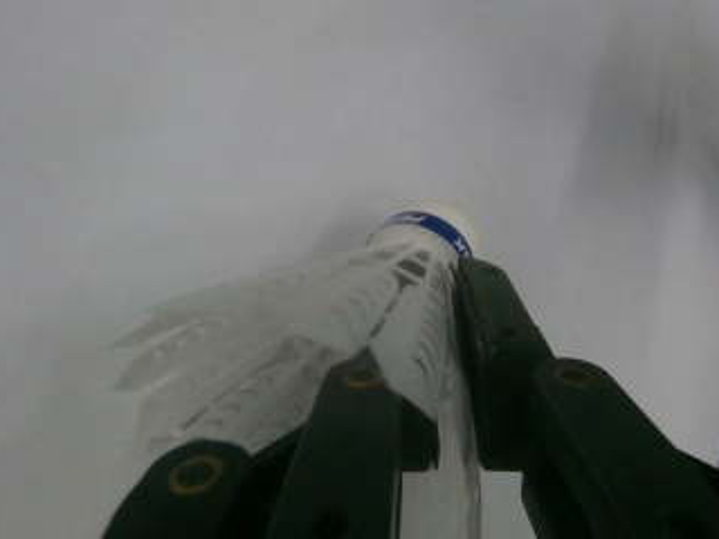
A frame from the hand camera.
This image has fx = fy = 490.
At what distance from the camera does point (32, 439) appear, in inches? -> Its depth is about 3.7 in.
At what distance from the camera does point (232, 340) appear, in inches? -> Its depth is about 3.6 in.
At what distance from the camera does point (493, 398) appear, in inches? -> Its depth is about 2.8 in.
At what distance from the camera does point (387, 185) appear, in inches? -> Its depth is about 5.8 in.
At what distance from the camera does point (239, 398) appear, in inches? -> Its depth is about 3.5 in.
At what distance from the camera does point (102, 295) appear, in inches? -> Its depth is about 4.3 in.
